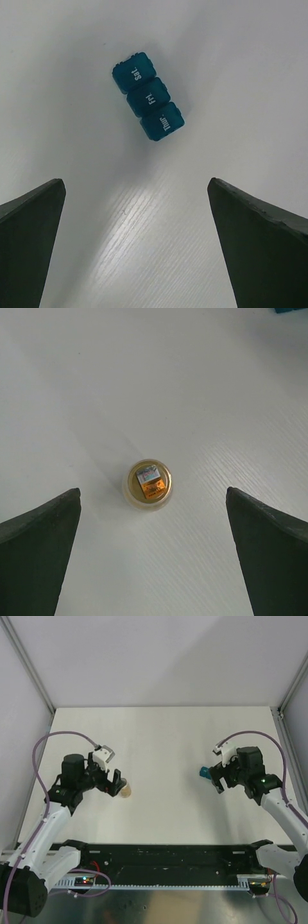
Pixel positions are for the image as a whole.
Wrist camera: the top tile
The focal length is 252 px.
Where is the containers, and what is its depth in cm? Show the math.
Position in the image: (148, 105)
Edge pixels: (126, 60), (168, 133)
Apparent size = √((168 − 126)² + (133 − 60)²) = 84 px
Physical size ≈ 8.5 cm
Depth = focal length × physical size ÷ apparent size = 252 × 8.5 ÷ 84 = 25.5 cm
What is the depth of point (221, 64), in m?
0.283
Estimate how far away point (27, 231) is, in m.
0.102
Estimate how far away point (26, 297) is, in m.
0.100
